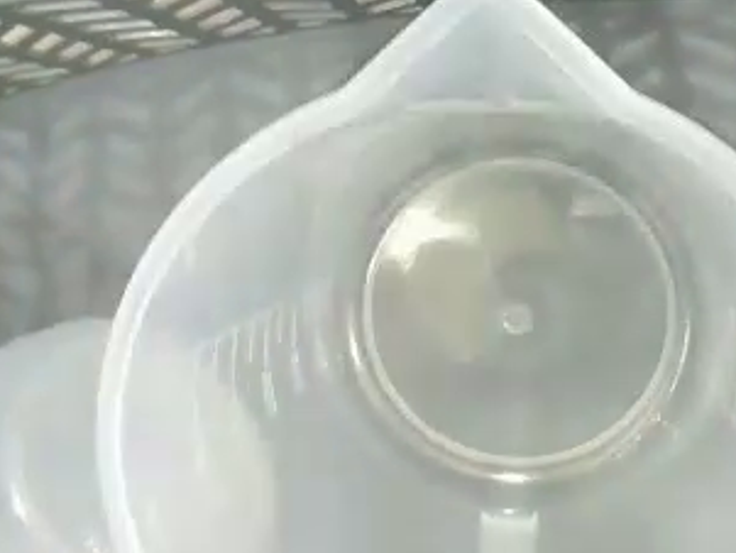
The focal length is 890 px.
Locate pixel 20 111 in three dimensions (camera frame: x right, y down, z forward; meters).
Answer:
(-0.094, -0.047, 0.227)

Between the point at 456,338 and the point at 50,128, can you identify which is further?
the point at 50,128

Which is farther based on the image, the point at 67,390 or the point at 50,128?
the point at 50,128

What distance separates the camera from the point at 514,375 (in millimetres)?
200

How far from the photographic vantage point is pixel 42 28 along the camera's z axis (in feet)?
0.55

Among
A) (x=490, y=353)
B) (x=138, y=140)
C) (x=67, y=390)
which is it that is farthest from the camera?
(x=138, y=140)

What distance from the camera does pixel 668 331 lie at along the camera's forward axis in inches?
7.62

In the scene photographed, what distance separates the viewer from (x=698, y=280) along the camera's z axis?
0.18 metres

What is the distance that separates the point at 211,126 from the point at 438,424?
0.09m

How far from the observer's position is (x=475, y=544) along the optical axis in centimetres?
16.9

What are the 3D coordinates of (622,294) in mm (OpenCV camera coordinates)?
(57, 3, 195)

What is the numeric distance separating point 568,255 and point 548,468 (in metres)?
0.05

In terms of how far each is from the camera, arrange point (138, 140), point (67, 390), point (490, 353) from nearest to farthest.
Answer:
point (67, 390) → point (490, 353) → point (138, 140)

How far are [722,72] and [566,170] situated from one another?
0.04m

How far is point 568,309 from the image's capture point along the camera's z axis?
0.649 feet

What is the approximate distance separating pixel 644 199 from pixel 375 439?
0.08 metres

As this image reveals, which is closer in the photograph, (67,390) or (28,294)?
(67,390)

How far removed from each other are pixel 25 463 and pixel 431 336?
99 millimetres

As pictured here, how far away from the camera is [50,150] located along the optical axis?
0.746ft

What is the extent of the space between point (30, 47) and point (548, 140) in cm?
11.4

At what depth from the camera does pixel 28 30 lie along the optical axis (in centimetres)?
16.7

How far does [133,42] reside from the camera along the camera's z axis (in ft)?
0.65

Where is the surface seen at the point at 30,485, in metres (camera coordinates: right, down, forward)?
(-0.054, 0.032, 0.132)
